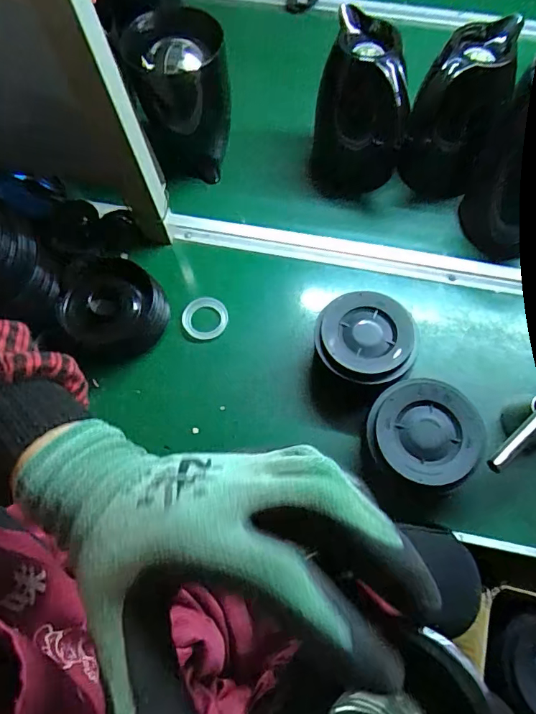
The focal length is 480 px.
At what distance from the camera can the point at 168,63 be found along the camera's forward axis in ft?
2.001

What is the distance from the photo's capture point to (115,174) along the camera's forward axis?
0.627 meters

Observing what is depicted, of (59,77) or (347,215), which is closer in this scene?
(59,77)

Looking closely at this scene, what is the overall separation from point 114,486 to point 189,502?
45mm

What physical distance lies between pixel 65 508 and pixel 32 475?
0.025 metres

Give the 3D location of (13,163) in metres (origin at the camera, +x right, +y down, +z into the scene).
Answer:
(-0.337, -0.257, 0.644)

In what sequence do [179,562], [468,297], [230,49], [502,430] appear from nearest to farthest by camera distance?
[179,562], [502,430], [468,297], [230,49]

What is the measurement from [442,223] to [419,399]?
289mm

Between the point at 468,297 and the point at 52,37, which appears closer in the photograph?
the point at 52,37

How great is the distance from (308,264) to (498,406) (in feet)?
0.995

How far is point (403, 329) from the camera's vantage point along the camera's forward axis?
547mm

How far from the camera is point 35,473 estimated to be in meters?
0.234

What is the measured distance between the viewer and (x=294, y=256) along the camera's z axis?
66.7 centimetres

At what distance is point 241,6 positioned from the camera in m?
0.833

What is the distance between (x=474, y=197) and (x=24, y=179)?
2.004 ft

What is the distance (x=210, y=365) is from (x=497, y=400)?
1.191ft

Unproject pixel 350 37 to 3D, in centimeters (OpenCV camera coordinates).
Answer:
(9.5, -36.6, 54.7)

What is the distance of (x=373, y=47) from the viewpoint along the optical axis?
0.554m

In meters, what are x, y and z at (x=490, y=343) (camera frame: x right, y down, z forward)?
(0.280, -0.017, 0.597)

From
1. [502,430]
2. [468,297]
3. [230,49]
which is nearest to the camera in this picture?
[502,430]

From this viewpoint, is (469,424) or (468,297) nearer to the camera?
(469,424)

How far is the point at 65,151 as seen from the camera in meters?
0.611

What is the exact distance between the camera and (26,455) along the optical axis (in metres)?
0.240
